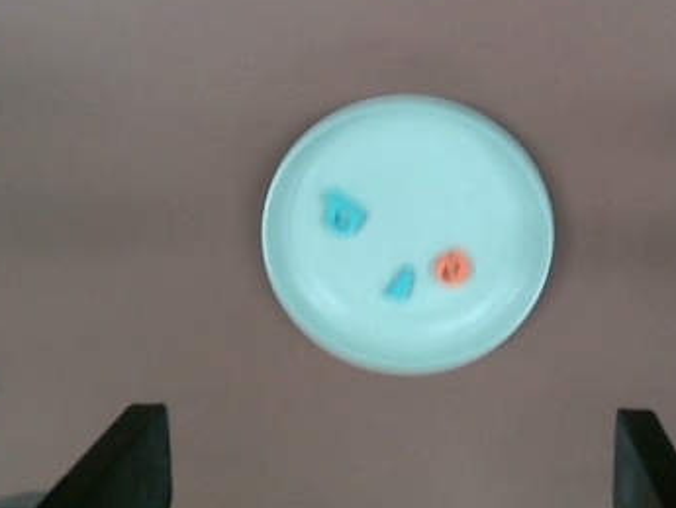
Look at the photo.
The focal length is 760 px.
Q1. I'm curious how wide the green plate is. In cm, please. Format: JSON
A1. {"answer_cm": 19.9}

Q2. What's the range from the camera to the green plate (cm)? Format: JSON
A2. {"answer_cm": 53.6}

